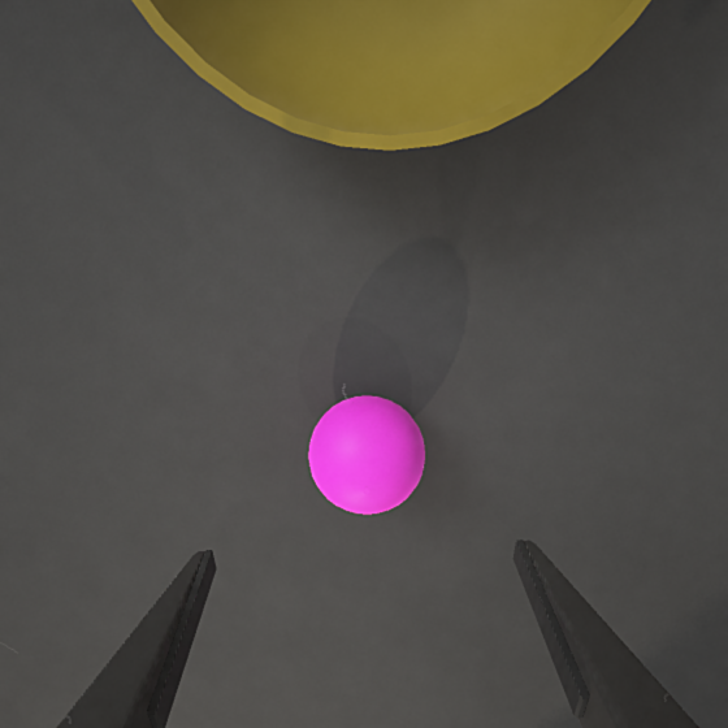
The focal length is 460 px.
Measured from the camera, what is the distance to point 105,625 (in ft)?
0.741

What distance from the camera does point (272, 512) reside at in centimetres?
19.5

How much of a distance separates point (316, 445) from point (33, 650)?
21.5 cm

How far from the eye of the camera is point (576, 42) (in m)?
0.100

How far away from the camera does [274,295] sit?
156 millimetres

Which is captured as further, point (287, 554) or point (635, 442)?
point (287, 554)

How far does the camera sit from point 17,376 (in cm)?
17.0

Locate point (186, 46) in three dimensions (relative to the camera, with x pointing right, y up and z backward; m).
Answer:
(-0.037, 0.067, -0.096)

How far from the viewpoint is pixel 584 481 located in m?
0.186

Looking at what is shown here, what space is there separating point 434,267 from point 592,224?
5.1cm

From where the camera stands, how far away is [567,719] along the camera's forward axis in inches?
9.88

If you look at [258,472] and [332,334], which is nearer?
[332,334]

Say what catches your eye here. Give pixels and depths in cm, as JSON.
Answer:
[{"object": "ball", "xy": [367, 454], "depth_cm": 13.8}]

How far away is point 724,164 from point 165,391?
0.199 m

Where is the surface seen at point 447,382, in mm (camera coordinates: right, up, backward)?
(31, -7, -168)

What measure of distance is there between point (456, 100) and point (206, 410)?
0.133m

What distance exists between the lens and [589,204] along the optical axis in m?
0.142
